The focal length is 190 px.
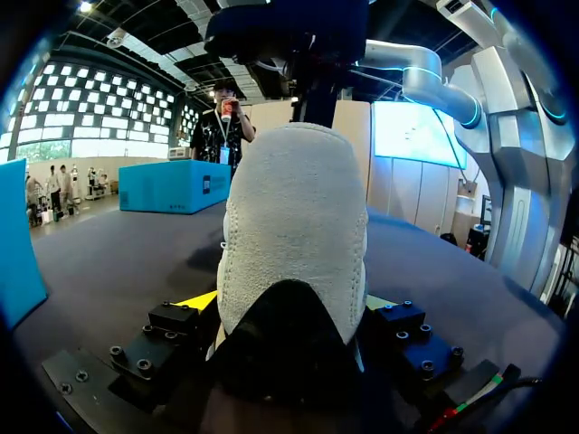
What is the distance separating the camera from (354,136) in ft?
6.57

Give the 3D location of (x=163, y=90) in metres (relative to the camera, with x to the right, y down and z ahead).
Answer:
(-4.163, -4.367, 4.232)

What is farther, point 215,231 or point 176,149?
point 176,149

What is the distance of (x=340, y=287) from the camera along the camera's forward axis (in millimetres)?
81

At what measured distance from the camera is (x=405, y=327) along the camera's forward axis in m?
0.07

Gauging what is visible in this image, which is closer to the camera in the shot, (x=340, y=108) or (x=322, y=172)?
(x=322, y=172)

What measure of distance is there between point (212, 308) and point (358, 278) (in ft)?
0.26

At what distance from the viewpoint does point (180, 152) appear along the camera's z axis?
366.4 centimetres

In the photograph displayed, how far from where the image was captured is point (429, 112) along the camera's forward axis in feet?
4.22

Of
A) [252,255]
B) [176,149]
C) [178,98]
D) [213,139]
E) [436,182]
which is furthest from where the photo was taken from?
[178,98]

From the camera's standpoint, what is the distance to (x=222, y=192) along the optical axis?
69.2 centimetres

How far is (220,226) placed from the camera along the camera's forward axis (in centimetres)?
37.2

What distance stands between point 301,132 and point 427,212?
272.6 cm

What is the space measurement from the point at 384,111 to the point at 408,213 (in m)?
1.33

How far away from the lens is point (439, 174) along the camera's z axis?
1.90m

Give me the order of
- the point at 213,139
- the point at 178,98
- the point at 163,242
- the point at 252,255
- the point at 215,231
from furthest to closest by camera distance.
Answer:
the point at 178,98, the point at 213,139, the point at 215,231, the point at 163,242, the point at 252,255

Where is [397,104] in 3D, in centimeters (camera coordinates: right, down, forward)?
(117.4, -125.5, 151.6)

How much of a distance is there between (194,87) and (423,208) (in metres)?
6.88

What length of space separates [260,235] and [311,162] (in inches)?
1.64

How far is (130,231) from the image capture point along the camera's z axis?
0.29 metres

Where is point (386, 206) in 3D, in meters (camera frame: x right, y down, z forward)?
(1.192, -0.180, 2.091)
